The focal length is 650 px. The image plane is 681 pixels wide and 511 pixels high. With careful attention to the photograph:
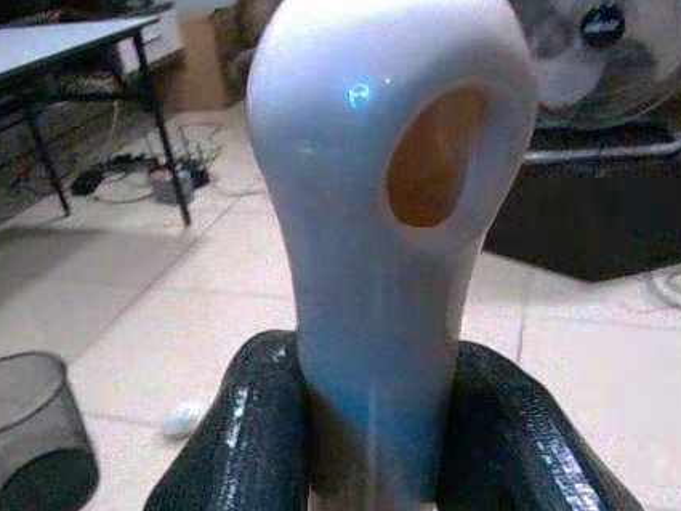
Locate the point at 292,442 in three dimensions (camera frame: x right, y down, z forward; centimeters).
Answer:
(-0.5, 2.0, 6.9)

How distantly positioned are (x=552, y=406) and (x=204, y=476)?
0.140ft

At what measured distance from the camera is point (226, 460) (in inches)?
2.46

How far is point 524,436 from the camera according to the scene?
0.227 feet

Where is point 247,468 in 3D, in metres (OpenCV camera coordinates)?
(-0.009, 0.021, 0.062)

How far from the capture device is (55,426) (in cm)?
106.0

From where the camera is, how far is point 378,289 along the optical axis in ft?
0.227

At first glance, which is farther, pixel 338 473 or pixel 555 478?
pixel 338 473

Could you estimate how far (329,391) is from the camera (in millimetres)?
77

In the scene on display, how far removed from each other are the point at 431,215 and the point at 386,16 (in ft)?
0.066

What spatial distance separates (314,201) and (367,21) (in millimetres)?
17

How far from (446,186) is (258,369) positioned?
1.17 inches

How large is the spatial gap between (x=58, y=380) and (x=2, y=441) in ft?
0.528

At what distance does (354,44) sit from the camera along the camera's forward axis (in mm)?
62

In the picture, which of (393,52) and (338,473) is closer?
(393,52)

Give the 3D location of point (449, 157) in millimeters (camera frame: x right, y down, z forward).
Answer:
(11, -10, 67)

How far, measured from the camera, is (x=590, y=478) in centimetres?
6.3

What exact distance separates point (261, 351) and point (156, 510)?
0.026 m

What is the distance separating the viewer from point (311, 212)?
0.065 m

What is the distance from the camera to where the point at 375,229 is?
0.066m
